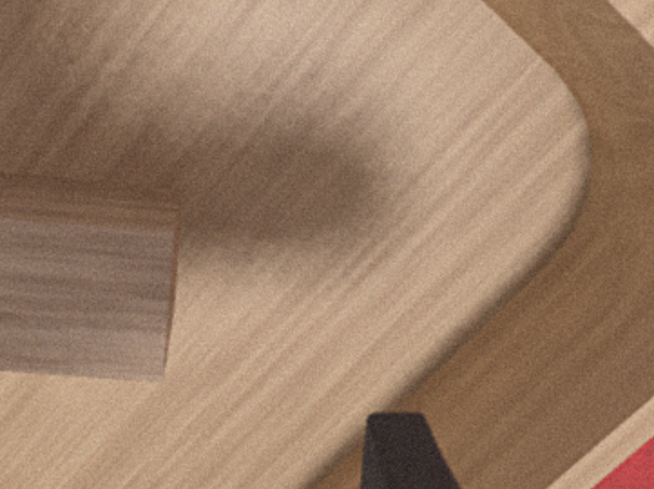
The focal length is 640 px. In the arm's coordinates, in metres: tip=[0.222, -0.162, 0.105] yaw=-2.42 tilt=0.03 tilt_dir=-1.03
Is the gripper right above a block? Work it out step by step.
Block: at (55, 276)
Where the gripper would land: (191, 241)
Gap right in the image ≈ -0.029 m
Gap up in the image ≈ 0.005 m (measured in the arm's xy plane; from this camera angle, the point appears below the landing spot)
Image right, in the arm's axes = (cos(yaw), sin(yaw)) = (cos(-2.42), sin(-2.42)) = (-0.751, -0.661)
Image up, in the arm's axes = (-sin(yaw), cos(yaw)) = (0.661, -0.751)
Move = gap right · image right + gap up · image up = -0.029 · (-0.751, -0.661) + 0.005 · (0.661, -0.751) = (0.025, 0.015) m
Target = tip + move = (0.222, -0.162) + (0.025, 0.015) = (0.247, -0.147) m
Distance to move = √(0.025² + 0.015²) = 0.029 m
Lined up (within 0.02 m)? 0.029 ≥ 0.02, so no
